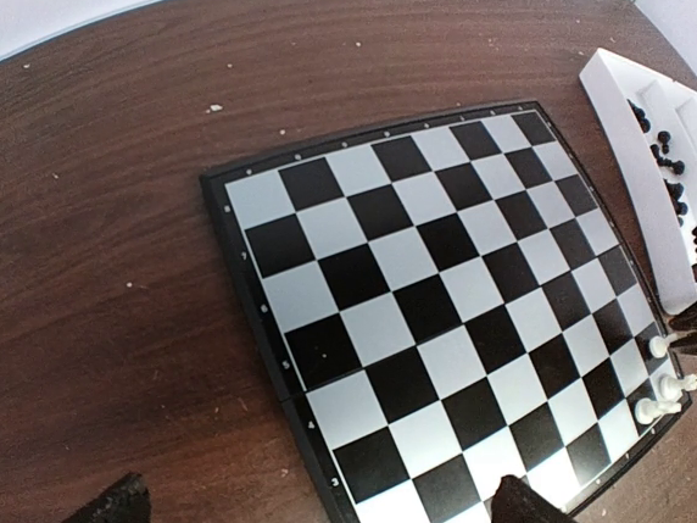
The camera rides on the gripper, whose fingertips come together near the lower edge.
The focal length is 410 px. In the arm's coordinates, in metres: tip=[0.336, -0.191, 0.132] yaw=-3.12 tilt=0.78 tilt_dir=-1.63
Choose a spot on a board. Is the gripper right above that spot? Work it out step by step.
Board: pixel (451, 310)
Going straight down, the gripper lands at: (304, 469)
Offset right in the image ≈ 0.081 m
Offset up in the image ≈ 0.084 m
Image right, in the arm's axes = (cos(yaw), sin(yaw)) = (cos(-3.12), sin(-3.12)) = (-1.000, -0.022)
Image up, in the arm's axes = (-sin(yaw), cos(yaw)) = (0.022, -1.000)
Move = offset right × image right + offset up × image up = 0.081 × (-1.000, -0.022) + 0.084 × (0.022, -1.000) = (-0.079, -0.086) m
Goal = tip + move = (0.336, -0.191) + (-0.079, -0.086) = (0.257, -0.277) m
Distance to move = √((-0.079)² + (-0.086)²) = 0.117 m
Lined up (within 0.02 m)? 0.117 ≥ 0.02, so no
